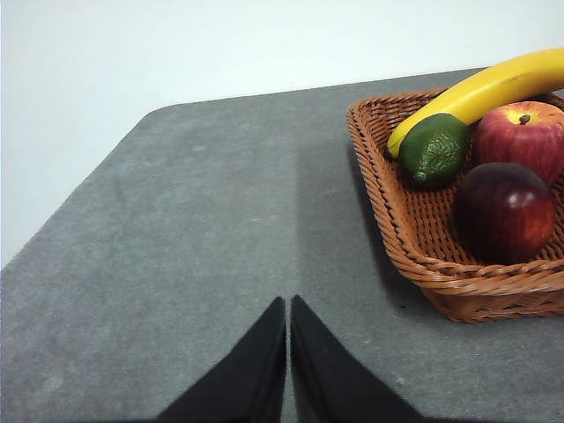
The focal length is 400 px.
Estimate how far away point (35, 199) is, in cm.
81.7
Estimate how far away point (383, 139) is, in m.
0.431
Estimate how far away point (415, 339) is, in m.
0.245
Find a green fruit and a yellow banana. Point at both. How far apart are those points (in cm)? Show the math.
Green fruit: pixel (434, 149), depth ≈ 33.5 cm
Yellow banana: pixel (533, 74), depth ≈ 36.1 cm
Offset across the image ≈ 12.2 cm
Depth offset = 36.1 - 33.5 = 2.6 cm
Distance = √(offset across the image² + depth offset²) = √(12.2² + 2.6²) = 12.5 cm
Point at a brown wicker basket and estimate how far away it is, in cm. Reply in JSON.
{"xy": [471, 290], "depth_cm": 20.0}
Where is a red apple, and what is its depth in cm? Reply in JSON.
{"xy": [522, 132], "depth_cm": 30.0}
